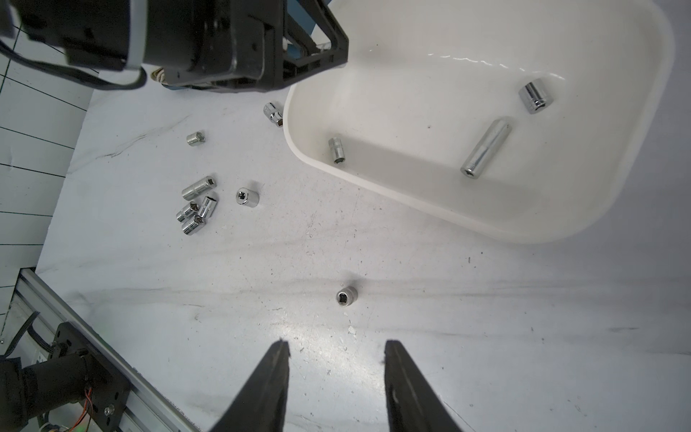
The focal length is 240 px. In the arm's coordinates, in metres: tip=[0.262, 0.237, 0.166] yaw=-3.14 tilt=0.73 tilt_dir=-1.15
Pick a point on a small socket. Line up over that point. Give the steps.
Small socket: at (346, 296)
Spot straight below the gripper: (391, 301)
Gap right in the image ≈ -0.040 m
Gap up in the image ≈ 0.005 m
Image right, in the arm's axes = (cos(yaw), sin(yaw)) = (cos(-3.14), sin(-3.14)) = (-1.000, -0.002)
Image up, in the arm's axes = (-sin(yaw), cos(yaw)) = (0.002, -1.000)
Move = gap right · image right + gap up · image up = -0.040 · (-1.000, -0.002) + 0.005 · (0.002, -1.000) = (0.040, -0.005) m
New position = tip + move = (0.262, 0.237) + (0.040, -0.005) = (0.302, 0.232) m
Distance to move = √(0.040² + (-0.005)²) = 0.040 m
Lined up to begin with (within 0.02 m)? 0.040 ≥ 0.02, so no
